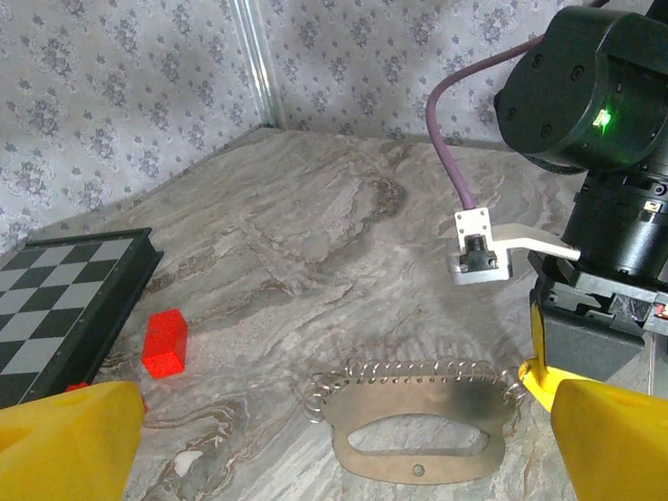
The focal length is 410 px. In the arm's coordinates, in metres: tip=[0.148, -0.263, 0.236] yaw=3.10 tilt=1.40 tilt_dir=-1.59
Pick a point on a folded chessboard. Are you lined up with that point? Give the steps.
Folded chessboard: at (63, 302)
Going straight down, the gripper lands: below the image
Gap right in the image ≈ -0.325 m
Gap up in the image ≈ 0.262 m
Image right, in the arm's axes = (cos(yaw), sin(yaw)) = (cos(3.10), sin(3.10)) = (-0.999, 0.042)
Image up, in the arm's axes = (-sin(yaw), cos(yaw)) = (-0.042, -0.999)
Move = gap right × image right + gap up × image up = -0.325 × (-0.999, 0.042) + 0.262 × (-0.042, -0.999) = (0.314, -0.275) m
New position = tip + move = (0.148, -0.263) + (0.314, -0.275) = (0.462, -0.538) m
Distance to move = √(0.314² + (-0.275)²) = 0.417 m
Lined up (within 0.02 m)? 0.417 ≥ 0.02, so no
